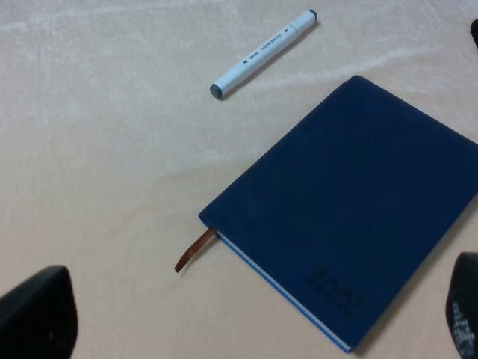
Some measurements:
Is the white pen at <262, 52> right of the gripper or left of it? right
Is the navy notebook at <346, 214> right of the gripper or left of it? right
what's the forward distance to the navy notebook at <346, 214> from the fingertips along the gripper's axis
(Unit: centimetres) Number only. 21.9
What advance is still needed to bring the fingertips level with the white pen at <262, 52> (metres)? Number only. 0.362
